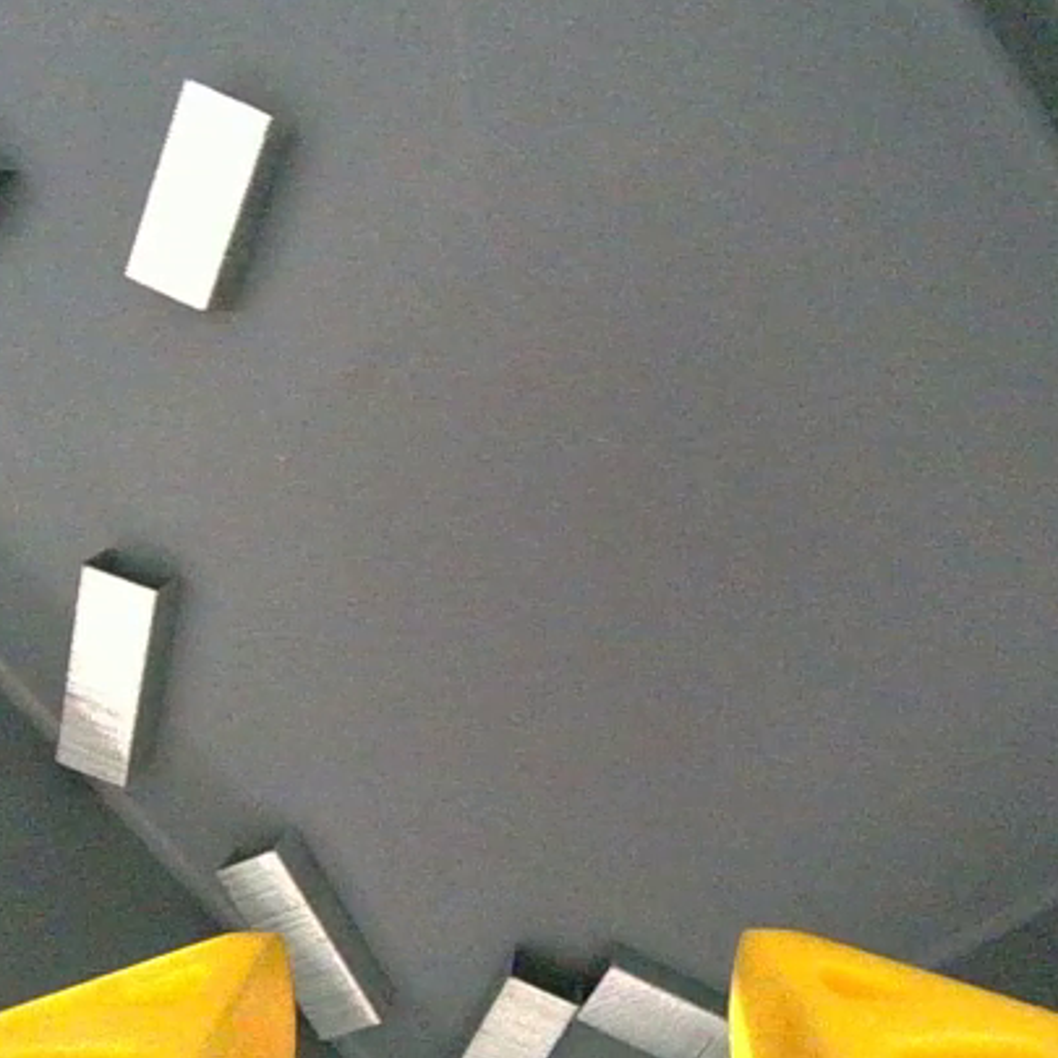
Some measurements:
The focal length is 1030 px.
[request] Give me the longest visible dimension of the staples located at column 205, row 192. No need to be exact.
[reply] ~1 in
[request] Estimate the camera's range to the staples located at column 205, row 192. No need to be exact.
[reply] ~5 in
